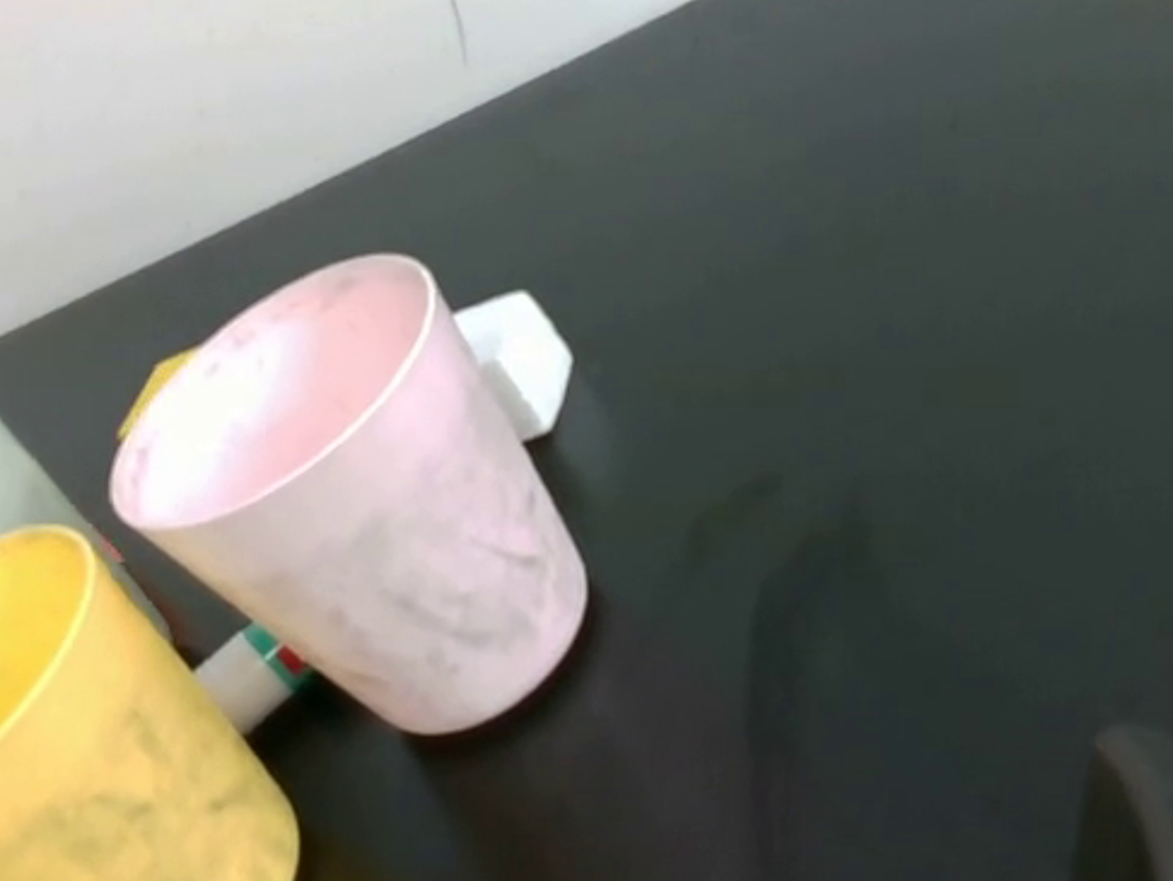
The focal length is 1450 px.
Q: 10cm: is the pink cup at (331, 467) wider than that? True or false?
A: False
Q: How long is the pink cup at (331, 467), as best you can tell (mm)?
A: 88
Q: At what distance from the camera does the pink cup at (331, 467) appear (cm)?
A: 22.5
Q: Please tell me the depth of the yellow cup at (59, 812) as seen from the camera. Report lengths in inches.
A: 8.6
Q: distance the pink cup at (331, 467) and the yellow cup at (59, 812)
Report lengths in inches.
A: 2.5
